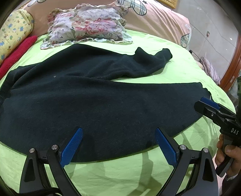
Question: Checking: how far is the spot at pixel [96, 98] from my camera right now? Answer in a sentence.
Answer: The estimated depth of the spot at pixel [96, 98] from the camera is 17 centimeters.

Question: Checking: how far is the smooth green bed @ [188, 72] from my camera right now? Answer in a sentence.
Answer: The estimated depth of the smooth green bed @ [188, 72] from the camera is 30 centimeters.

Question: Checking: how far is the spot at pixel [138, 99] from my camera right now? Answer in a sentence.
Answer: The estimated depth of the spot at pixel [138, 99] from the camera is 18 centimeters.

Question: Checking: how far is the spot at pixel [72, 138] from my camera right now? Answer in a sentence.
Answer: The estimated depth of the spot at pixel [72, 138] from the camera is 9 centimeters.

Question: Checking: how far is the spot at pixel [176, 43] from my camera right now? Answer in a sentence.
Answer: The estimated depth of the spot at pixel [176, 43] from the camera is 61 centimeters.

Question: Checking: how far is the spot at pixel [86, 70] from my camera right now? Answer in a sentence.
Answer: The estimated depth of the spot at pixel [86, 70] from the camera is 22 centimeters.

